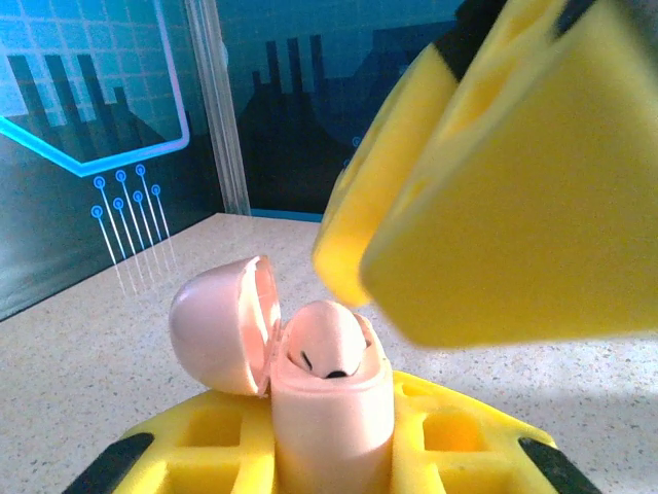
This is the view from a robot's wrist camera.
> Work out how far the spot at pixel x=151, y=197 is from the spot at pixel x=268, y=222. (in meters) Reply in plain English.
I'd say 0.201 metres.
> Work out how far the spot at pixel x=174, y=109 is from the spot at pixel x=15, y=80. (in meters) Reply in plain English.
I'd say 0.240 metres.
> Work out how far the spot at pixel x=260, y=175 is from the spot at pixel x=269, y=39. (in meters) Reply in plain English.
I'd say 0.246 metres.
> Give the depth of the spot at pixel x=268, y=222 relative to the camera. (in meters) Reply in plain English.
It's 0.725 metres away.
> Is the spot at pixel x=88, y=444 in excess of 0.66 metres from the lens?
no
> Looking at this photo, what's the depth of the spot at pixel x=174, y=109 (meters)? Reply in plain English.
0.690 metres, roughly.
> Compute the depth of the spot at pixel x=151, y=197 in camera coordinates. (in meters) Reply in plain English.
The depth is 0.669 metres.
